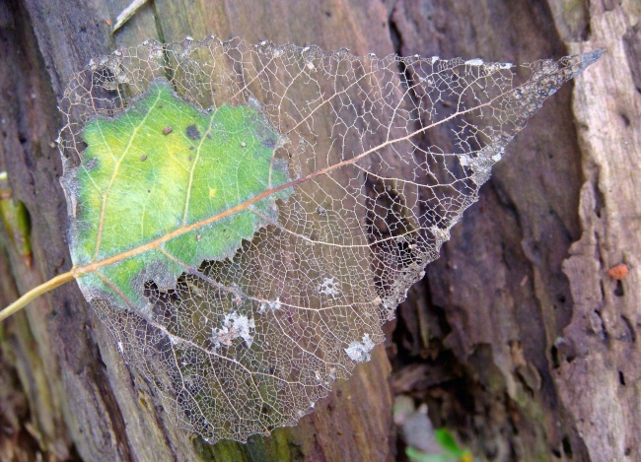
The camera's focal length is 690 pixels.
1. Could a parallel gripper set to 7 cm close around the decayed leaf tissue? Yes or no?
Yes
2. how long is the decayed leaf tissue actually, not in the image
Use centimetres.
7.2 cm
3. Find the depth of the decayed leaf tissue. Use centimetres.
8.6 cm
